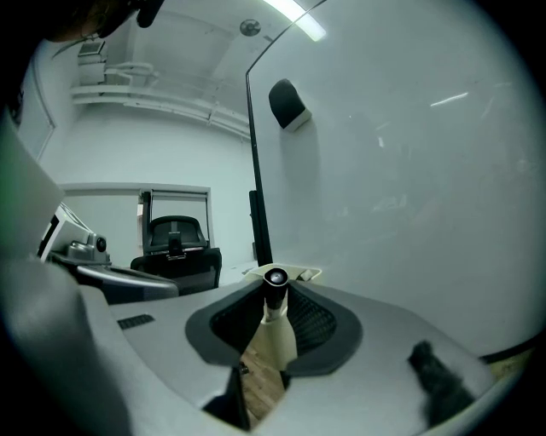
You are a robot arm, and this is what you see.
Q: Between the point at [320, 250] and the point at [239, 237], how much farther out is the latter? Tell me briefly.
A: Relative to the point at [320, 250], the point at [239, 237] is further back by 158.0 cm.
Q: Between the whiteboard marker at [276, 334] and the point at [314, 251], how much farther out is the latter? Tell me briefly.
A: Relative to the whiteboard marker at [276, 334], the point at [314, 251] is further back by 7.7 cm.
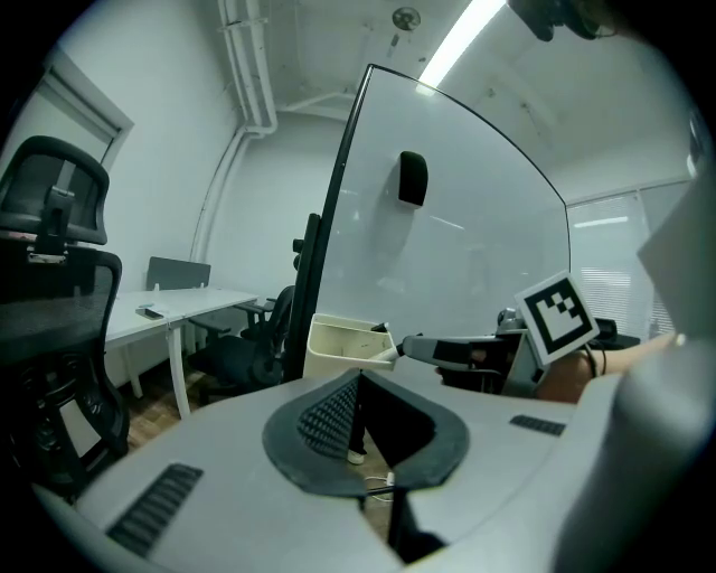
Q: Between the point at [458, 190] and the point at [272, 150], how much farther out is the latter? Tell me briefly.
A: Relative to the point at [458, 190], the point at [272, 150] is further back by 131.0 cm.
